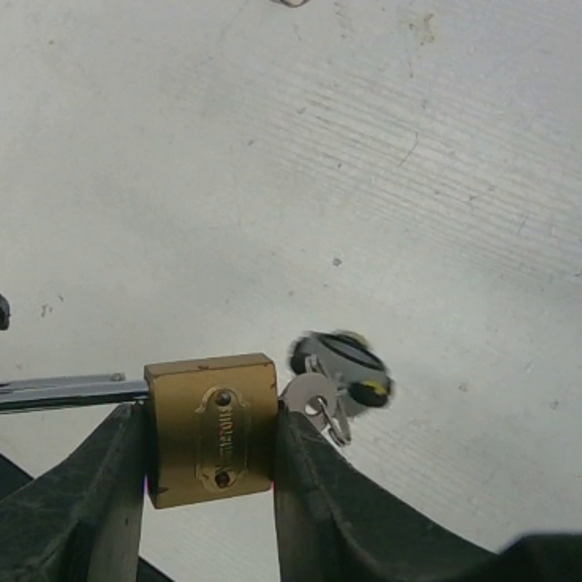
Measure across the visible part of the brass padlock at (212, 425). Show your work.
Physical size ≈ 2.8 cm
Opposite edges: (210, 359), (215, 498)
Size in pixels = sqrt((215 - 210)^2 + (498 - 359)^2) = 139 px
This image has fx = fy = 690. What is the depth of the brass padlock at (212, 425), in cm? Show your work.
Distance from the camera = focal length * physical size / size in pixels = 690 * 2.8 / 139 = 13.9 cm
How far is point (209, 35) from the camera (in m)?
0.401
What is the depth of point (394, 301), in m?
0.367
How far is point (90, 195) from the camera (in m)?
0.441
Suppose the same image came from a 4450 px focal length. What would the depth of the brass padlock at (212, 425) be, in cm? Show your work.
Distance from the camera = focal length * physical size / size in pixels = 4450 * 2.8 / 139 = 89.6 cm
